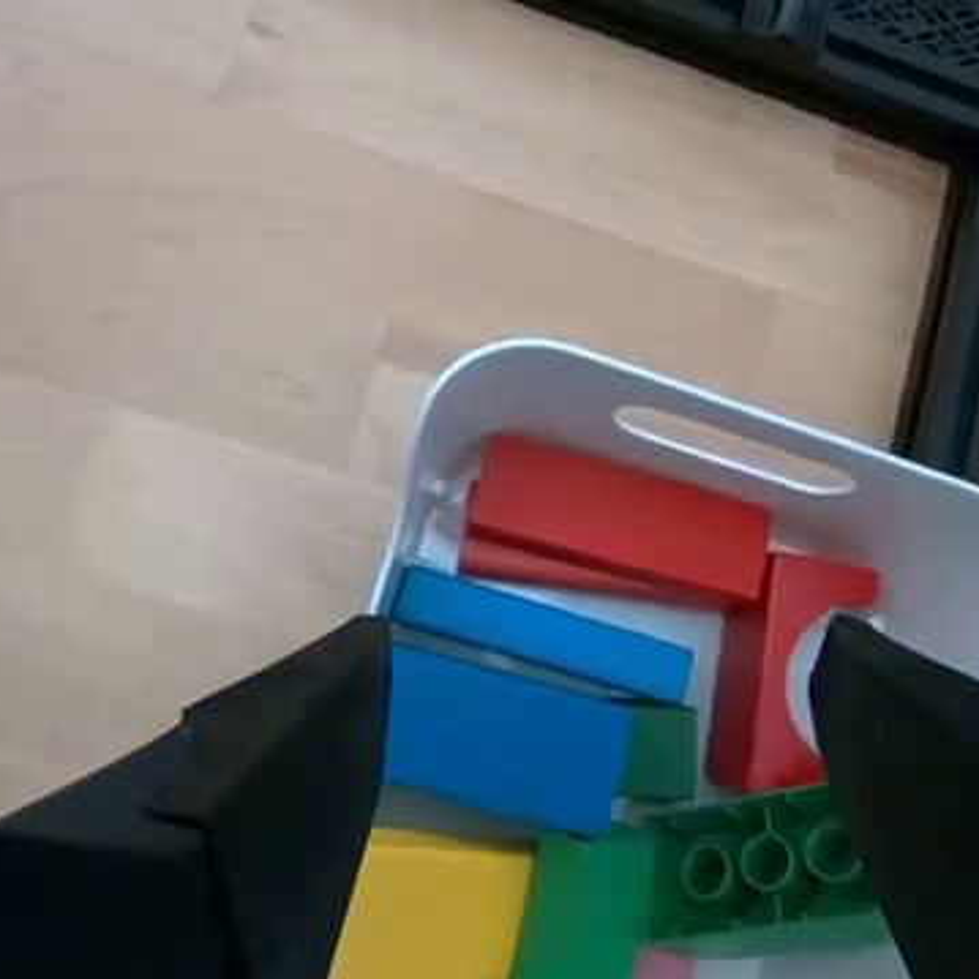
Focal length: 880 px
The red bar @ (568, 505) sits 11 centimeters from the gripper's fingertips.
